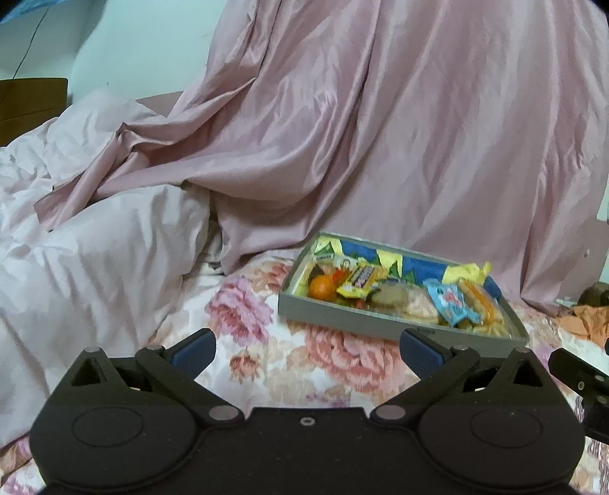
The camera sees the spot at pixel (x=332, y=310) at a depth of 13 in.
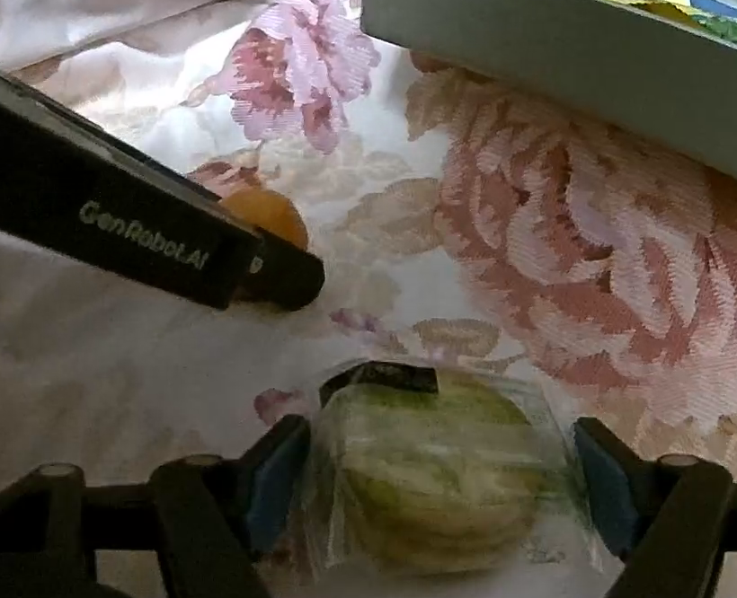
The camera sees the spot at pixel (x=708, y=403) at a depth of 7 in.
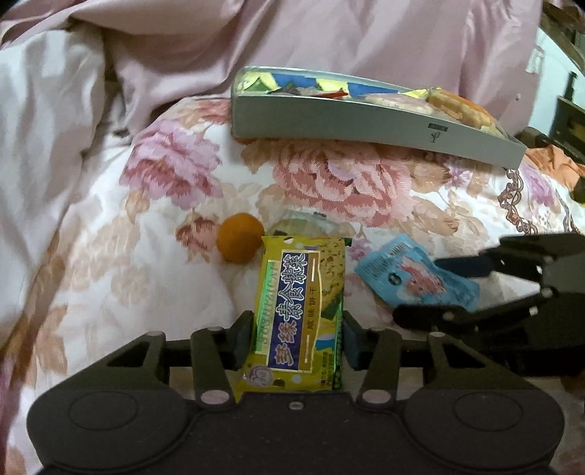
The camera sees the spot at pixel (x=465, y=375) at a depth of 2 in.
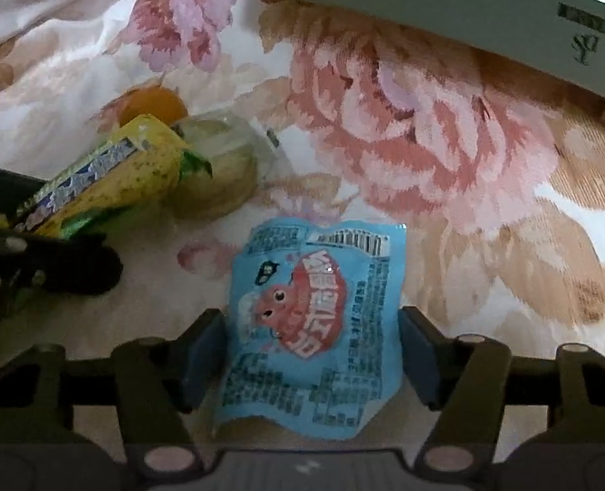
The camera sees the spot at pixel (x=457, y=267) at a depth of 7 in.
